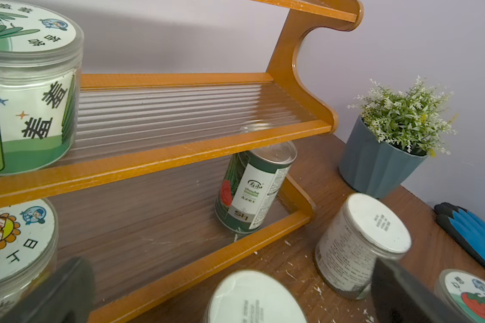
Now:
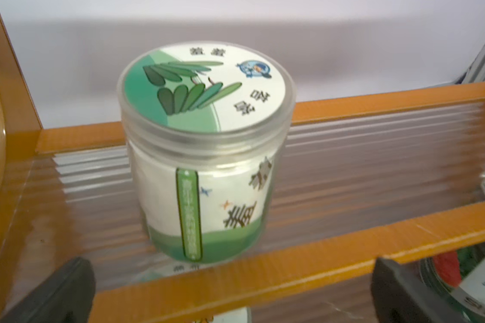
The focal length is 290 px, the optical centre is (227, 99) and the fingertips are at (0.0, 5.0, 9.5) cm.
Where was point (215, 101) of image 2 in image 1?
[12, 36]
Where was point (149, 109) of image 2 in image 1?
out of view
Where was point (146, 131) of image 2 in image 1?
out of view
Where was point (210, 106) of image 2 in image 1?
[7, 38]
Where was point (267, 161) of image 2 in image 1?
[59, 85]
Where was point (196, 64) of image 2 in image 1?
[1, 13]
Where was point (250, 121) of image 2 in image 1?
[40, 49]
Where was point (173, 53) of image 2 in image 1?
out of view
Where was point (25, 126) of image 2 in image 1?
out of view
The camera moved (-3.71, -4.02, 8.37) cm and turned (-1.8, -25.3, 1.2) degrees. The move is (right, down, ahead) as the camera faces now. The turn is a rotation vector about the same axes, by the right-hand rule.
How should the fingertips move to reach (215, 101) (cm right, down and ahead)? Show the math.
Same point in image 1: (12, 36)
Lens distortion: small
Without the rotation = (12, 36) rotated by (1.8, 25.3, -1.2) degrees = (168, 41)
Parallax in y = 41 - 101 = -60 px
Pixels from centre = 41 - 99 = -58 px
Depth = (focal length * move down - pixels from centre * move ahead) / parallax = (290 * (-4.02) - (-58) * 8.37) / (-60) = (-1165.8 - (-485.46)) / (-60) = -680.34 / (-60) = 11.3 cm
Right of the camera = (x - centre x) * depth / focal length = (215 - 227) * 11.3 / 290 = -0.5 cm
Down from the camera = (y - centre y) * depth / focal length = (101 - 99) * 11.3 / 290 = 0.1 cm
Offset = (right, down, depth) - fingertips = (-0.5, 0.1, 11.3) - (0.0, 5.0, 9.5) = (-0.5, -4.9, 1.8) cm
Between the fingers? no
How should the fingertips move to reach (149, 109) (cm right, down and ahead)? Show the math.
Same point in image 1: out of view, so can't triangulate
Depth: about 11.7 cm
Right of the camera = (x - centre x) * depth / focal length = (149 - 227) * 11.7 / 290 = -3.1 cm
Down from the camera = (y - centre y) * depth / focal length = (109 - 99) * 11.7 / 290 = 0.4 cm
Offset = (right, down, depth) - fingertips = (-3.1, 0.4, 11.7) - (0.0, 5.0, 9.5) = (-3.1, -4.6, 2.2) cm
Between the fingers? no
